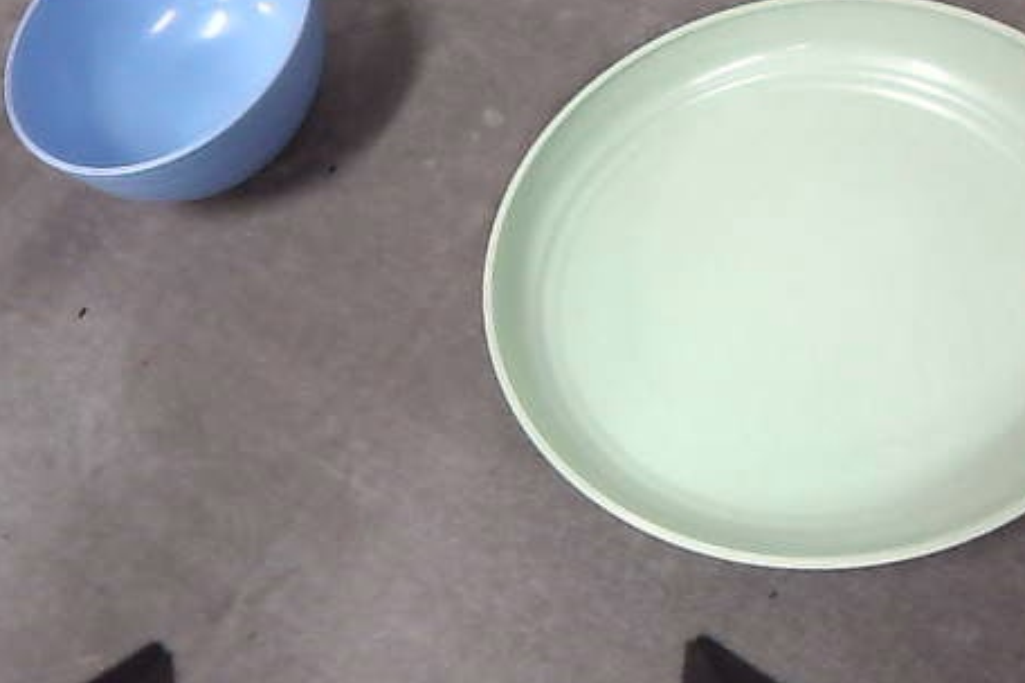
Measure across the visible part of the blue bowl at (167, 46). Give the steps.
True span ≈ 13.0 cm
Edge pixels: (10, 48), (324, 48)
Apparent span = 324 - 10 = 314 px
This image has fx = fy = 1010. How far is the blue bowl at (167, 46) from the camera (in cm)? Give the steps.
Distance = focal length × true span / apparent span = 1010 × 13.0 / 314 = 41.8 cm
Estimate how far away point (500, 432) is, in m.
0.354
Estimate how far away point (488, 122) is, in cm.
40.3
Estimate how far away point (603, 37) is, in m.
0.401
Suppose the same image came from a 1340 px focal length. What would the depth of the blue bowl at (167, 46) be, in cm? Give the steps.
Distance = focal length × true span / apparent span = 1340 × 13.0 / 314 = 55.5 cm
